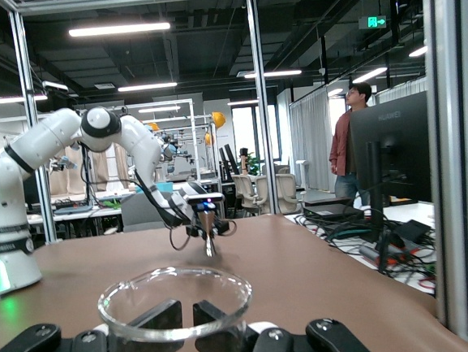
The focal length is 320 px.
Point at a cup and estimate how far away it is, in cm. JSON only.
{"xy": [174, 320], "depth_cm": 13.4}
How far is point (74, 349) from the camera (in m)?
0.104
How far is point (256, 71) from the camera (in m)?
1.579
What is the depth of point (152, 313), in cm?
12.9
